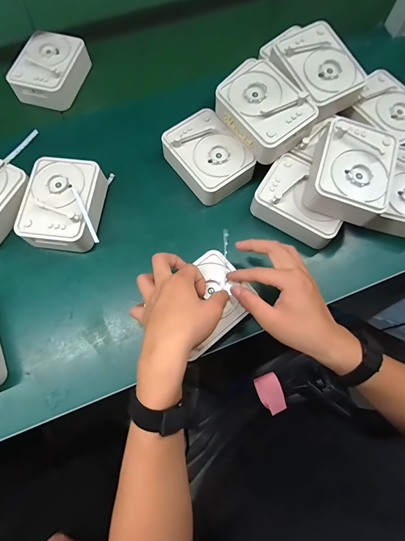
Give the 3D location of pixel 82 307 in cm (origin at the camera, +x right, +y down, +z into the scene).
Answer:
(-16.8, 5.1, 44.0)

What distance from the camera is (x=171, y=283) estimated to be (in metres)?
0.347

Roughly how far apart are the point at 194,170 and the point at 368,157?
0.231m

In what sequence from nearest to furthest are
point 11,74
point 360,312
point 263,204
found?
point 263,204 → point 11,74 → point 360,312

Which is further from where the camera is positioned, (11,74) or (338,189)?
(11,74)

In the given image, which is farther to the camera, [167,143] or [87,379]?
[167,143]

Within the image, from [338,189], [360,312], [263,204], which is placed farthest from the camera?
[360,312]

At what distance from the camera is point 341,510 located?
22.7 centimetres

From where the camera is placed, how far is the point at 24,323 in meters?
0.432

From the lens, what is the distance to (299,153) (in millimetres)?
465

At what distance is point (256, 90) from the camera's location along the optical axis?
44.3 centimetres

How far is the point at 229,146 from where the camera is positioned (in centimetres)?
46.6

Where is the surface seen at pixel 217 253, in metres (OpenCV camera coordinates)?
(0.019, -0.022, 0.416)

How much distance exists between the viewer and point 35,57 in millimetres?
530

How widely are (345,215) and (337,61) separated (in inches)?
8.92

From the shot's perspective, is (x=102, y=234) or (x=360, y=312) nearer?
(x=102, y=234)

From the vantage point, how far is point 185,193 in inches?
19.55

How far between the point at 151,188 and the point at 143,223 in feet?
0.197

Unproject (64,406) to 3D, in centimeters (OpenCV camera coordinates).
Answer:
(-17.5, 17.3, 39.9)

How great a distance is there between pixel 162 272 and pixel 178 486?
0.224 meters

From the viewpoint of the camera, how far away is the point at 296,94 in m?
0.435

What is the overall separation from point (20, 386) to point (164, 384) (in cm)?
23.7

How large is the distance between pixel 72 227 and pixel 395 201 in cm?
44.8
